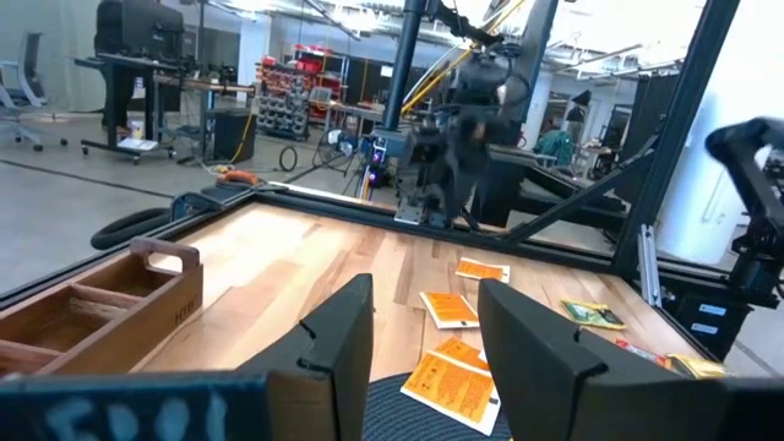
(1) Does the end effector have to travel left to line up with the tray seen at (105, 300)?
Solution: yes
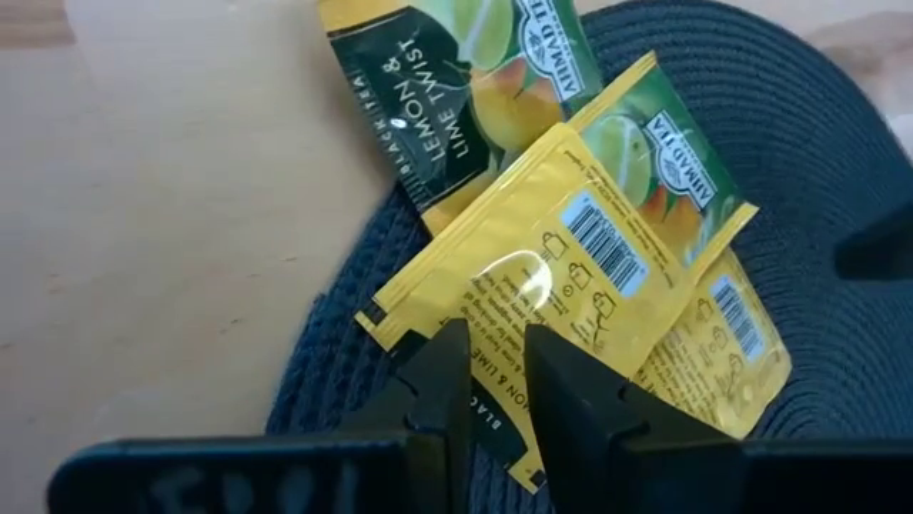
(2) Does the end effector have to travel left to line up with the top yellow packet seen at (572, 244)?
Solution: no
